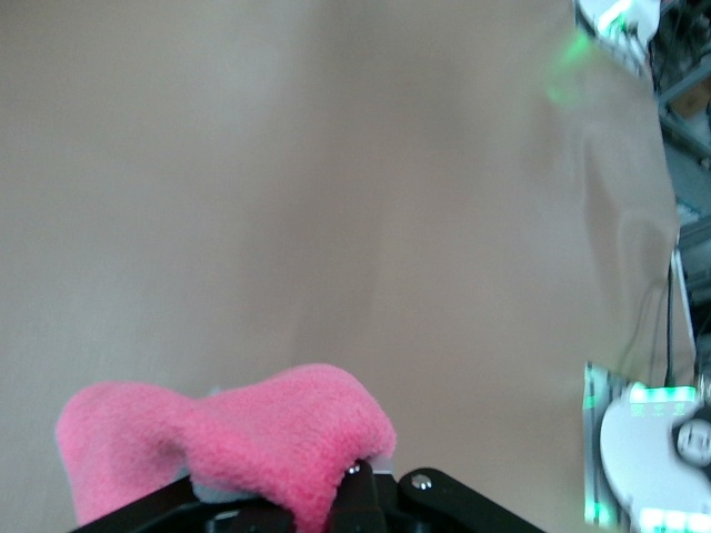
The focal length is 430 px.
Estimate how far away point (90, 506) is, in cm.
13.8
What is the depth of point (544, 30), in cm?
93.7
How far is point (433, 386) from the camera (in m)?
0.48
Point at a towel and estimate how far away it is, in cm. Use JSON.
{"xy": [280, 438], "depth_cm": 12.6}
